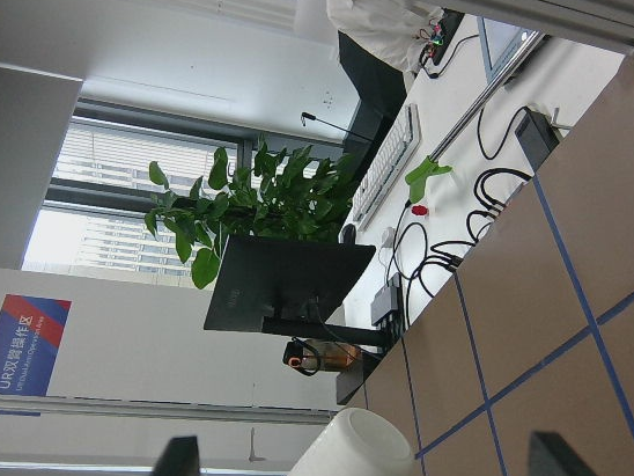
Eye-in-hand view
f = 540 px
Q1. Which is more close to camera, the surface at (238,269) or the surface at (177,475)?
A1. The surface at (177,475).

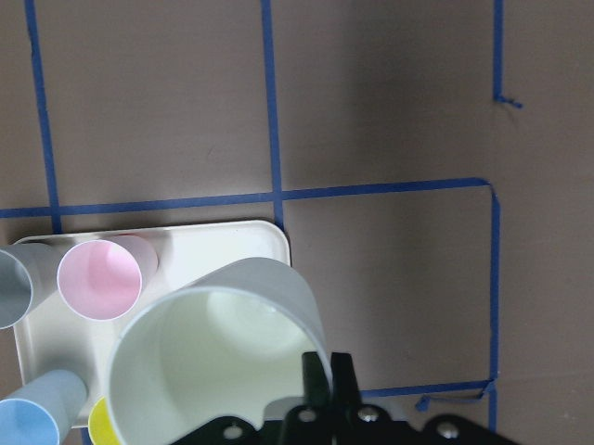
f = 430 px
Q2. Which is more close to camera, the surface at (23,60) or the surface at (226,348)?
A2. The surface at (226,348).

